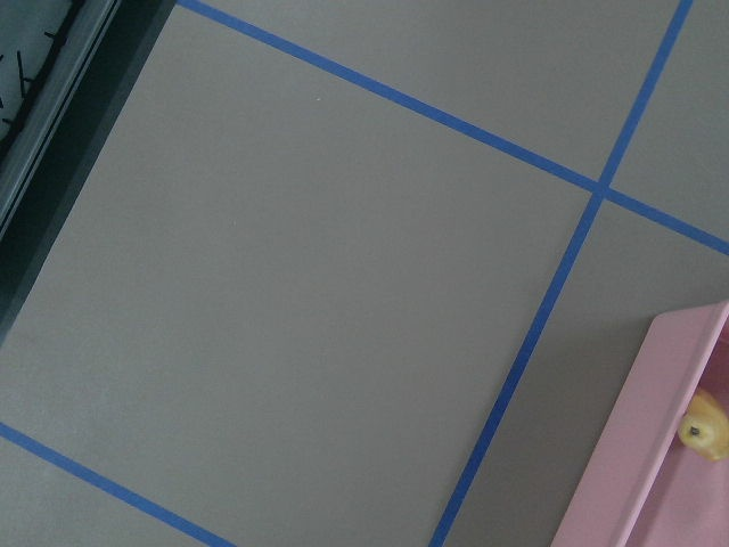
From where the picture was taken, the spot at (414, 179) is about 44 cm away.
From the lens, the spot at (220, 130) is about 45 cm away.
The spot at (228, 96) lies at a distance from the spot at (685, 50) of about 38 cm.
The camera sees the spot at (685, 50) at a depth of 44 cm.
The scene depth at the spot at (515, 471) is 42 cm.
Looking through the camera, the spot at (228, 96) is about 45 cm away.
